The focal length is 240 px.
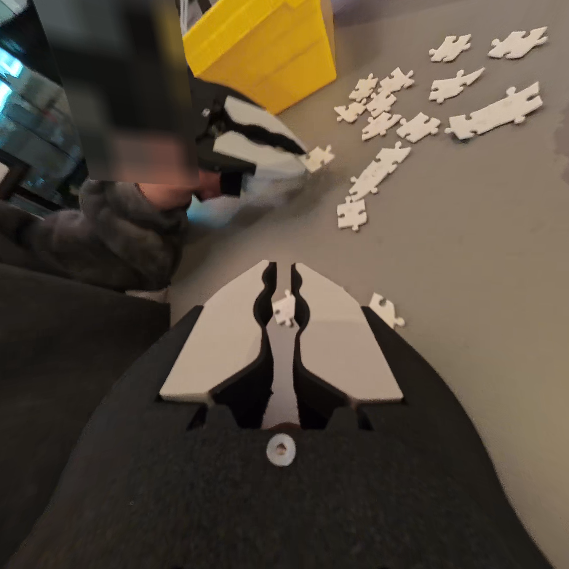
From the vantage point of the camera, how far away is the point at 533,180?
16.9 centimetres

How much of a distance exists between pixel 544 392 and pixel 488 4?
36.8cm

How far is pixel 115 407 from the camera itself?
0.060 meters

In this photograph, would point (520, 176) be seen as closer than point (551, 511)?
No

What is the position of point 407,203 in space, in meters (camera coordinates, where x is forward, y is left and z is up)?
(0.210, -0.109, 0.071)

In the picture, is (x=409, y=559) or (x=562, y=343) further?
(x=562, y=343)

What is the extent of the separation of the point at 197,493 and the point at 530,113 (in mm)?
303

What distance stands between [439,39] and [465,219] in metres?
0.233

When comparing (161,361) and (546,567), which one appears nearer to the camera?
(546,567)

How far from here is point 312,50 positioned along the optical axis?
29.8cm

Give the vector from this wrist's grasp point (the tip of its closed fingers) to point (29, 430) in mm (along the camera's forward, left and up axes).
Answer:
(46, 201, -126)

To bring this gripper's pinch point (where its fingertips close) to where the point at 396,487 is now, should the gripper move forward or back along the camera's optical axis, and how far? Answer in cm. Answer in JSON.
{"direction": "back", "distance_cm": 9.9}

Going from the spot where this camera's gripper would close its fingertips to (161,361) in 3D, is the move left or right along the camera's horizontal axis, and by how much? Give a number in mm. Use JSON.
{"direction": "left", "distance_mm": 36}

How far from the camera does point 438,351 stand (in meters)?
0.161

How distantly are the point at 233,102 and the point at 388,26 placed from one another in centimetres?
25.7

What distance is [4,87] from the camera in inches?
122.87

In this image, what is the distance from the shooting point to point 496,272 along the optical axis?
0.160m

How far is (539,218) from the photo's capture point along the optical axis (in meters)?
0.159

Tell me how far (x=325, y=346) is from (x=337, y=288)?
1.37 inches

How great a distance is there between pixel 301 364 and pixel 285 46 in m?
0.385

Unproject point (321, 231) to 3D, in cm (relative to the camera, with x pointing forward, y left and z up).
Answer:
(24.8, -3.8, 5.5)

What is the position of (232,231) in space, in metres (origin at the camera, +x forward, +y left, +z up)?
(0.325, 0.070, 0.072)

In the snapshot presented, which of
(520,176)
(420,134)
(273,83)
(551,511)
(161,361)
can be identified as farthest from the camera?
(273,83)

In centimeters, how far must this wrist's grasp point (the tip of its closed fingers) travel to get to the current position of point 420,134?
20.3

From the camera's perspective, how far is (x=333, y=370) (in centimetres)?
7.0

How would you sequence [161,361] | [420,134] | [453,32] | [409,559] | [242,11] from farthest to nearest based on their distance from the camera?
[242,11] > [453,32] > [420,134] > [161,361] > [409,559]

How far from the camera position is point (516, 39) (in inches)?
8.29
